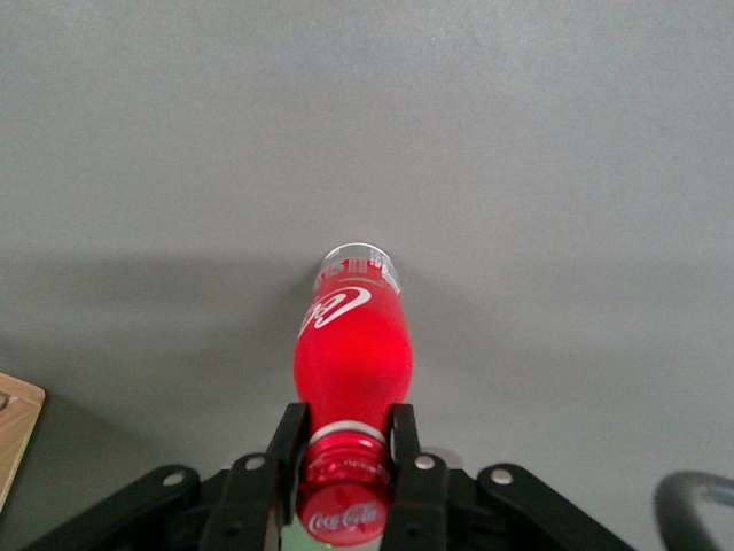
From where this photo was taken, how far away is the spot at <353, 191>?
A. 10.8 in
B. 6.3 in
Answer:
A.
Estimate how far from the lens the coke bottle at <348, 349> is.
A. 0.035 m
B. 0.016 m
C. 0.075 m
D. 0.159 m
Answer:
D.
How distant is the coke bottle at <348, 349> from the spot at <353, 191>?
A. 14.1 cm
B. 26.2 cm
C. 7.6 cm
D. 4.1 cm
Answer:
A.
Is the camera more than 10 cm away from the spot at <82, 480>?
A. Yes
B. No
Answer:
A.
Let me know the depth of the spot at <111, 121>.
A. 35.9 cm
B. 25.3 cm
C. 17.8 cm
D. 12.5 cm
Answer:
B.
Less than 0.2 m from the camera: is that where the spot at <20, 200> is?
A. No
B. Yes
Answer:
A.
